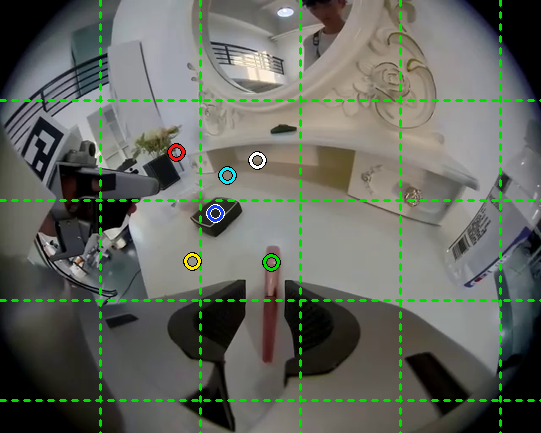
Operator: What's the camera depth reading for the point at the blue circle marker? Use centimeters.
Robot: 18.3
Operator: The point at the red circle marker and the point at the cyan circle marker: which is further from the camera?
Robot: point at the red circle marker
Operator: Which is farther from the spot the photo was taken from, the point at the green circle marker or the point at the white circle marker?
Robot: point at the white circle marker
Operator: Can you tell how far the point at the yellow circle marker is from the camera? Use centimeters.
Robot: 14.6
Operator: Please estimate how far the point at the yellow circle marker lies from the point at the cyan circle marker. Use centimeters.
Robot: 27.5
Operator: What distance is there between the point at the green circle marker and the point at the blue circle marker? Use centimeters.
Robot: 11.5
